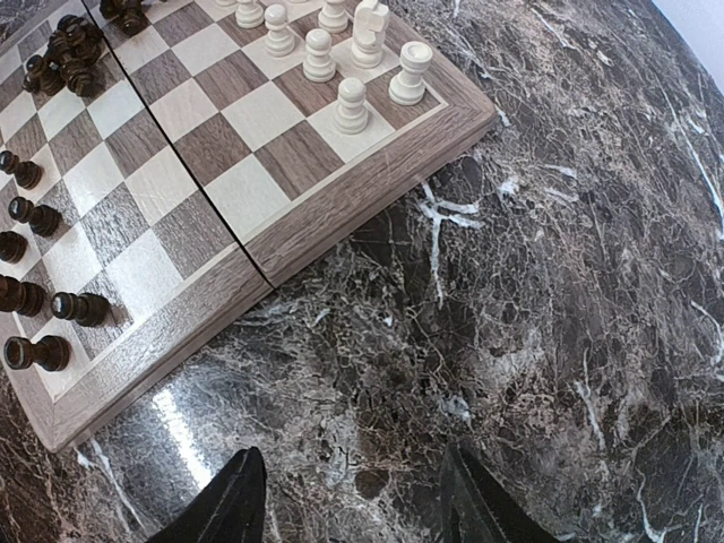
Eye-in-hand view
Q: Is the point at (571, 35) further away from the camera than the point at (403, 214)? Return a boolean.
A: True
Q: I'd like the distance from the camera to the point at (551, 363).
A: 18.1 centimeters.
Q: please estimate depth for the point at (51, 386)
A: 14.1 centimeters.
Q: Give me the range from the camera to the point at (63, 258).
A: 15.2 centimeters.
Q: Quick check: how far is the point at (403, 214) from the point at (51, 386)?
A: 19.4 centimeters.
Q: Guess how far the point at (620, 170) is from the lens.
A: 20.7 centimeters.
Q: At what distance from the camera does the point at (25, 164) appear?
A: 14.7 centimeters.
Q: need distance the point at (25, 164) to the point at (551, 363)
A: 29.6 centimeters.
